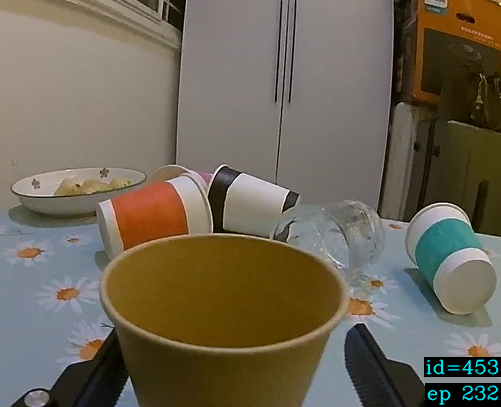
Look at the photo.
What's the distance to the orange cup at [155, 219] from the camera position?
28.3 cm
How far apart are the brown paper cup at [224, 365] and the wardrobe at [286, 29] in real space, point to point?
165.8 cm
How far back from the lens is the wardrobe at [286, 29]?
147.2 cm
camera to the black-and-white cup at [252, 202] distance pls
35.5 cm
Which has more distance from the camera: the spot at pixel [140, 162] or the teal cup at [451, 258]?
The spot at pixel [140, 162]
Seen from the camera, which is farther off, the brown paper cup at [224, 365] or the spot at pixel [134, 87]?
The spot at pixel [134, 87]
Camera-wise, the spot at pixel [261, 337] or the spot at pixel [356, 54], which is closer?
The spot at pixel [261, 337]
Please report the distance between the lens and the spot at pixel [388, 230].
44.7 cm
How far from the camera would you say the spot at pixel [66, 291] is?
23.1 cm
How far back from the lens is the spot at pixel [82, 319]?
20.1 cm
